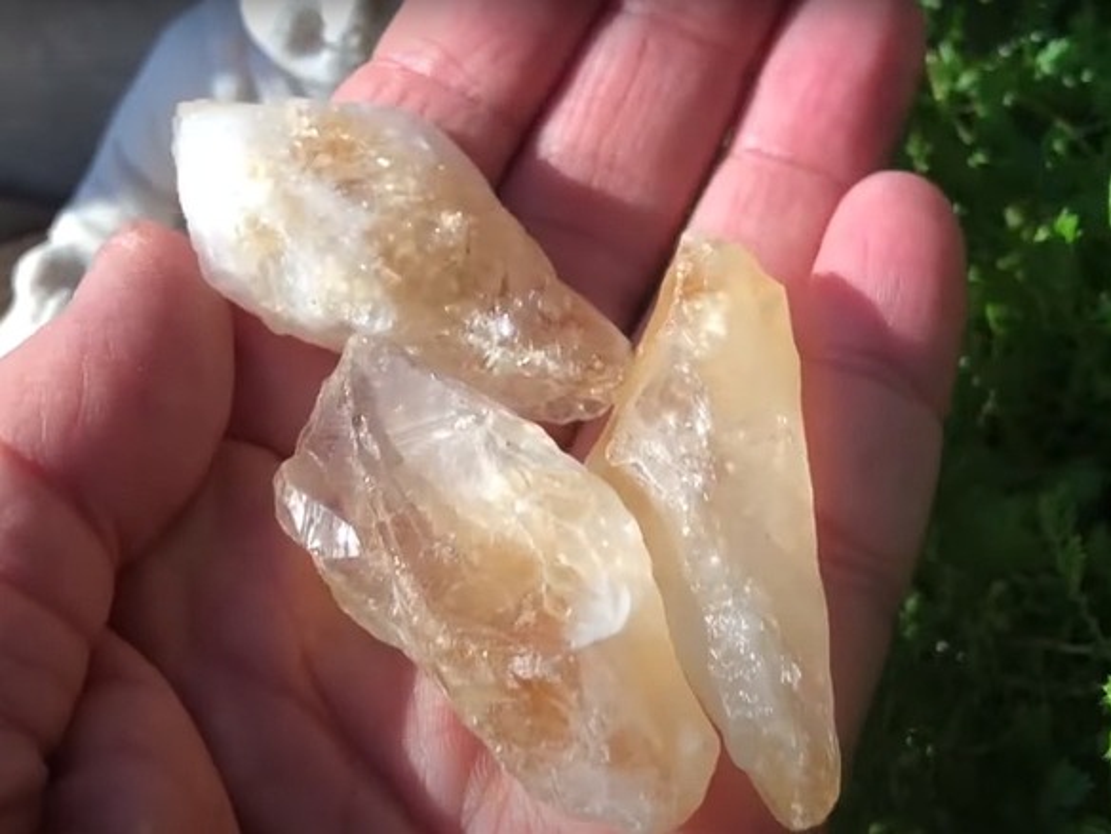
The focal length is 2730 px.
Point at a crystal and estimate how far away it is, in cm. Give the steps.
Location: (731, 515)
Endpoints: (685, 240), (788, 823)
Apparent span = sqrt((788 - 685)^2 + (823 - 240)^2) = 592 px
Actual span ≈ 6.1 cm
Depth = focal length * actual span / apparent span = 2730 * 6.1 / 592 = 28.1 cm
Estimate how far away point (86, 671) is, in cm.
26.6
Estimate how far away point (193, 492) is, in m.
0.282
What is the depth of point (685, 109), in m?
0.321
